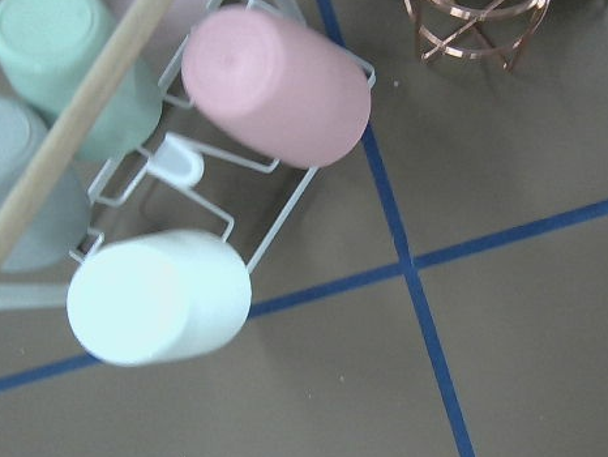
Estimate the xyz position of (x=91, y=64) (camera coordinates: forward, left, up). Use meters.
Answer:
(0.309, 0.104, 0.081)

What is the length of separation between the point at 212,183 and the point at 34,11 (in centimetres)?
17.2

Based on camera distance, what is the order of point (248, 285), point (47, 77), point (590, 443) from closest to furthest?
point (47, 77)
point (248, 285)
point (590, 443)

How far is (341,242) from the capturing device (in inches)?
17.01

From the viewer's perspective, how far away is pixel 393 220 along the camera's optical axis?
0.426 m

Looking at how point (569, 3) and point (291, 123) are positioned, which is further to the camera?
point (569, 3)

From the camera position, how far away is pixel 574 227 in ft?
1.323

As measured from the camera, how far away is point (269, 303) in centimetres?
43.9

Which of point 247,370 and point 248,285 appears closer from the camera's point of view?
point 248,285

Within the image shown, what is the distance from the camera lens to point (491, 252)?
1.353 feet

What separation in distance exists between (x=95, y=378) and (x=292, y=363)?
0.491 ft

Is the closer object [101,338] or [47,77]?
[101,338]

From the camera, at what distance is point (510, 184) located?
16.25 inches

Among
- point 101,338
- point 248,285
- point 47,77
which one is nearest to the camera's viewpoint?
point 101,338

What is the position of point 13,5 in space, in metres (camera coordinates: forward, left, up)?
(0.310, 0.142, 0.109)

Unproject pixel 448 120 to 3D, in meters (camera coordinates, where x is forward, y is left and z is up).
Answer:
(0.423, -0.102, 0.076)

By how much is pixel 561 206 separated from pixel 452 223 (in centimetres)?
7.5

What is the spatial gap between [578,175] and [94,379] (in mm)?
378

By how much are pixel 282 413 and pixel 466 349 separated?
0.138 metres

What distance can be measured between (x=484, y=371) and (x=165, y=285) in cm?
23.8

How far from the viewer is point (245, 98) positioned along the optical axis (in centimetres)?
28.4

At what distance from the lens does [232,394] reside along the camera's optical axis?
0.440 meters

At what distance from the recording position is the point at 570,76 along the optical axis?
0.410 metres
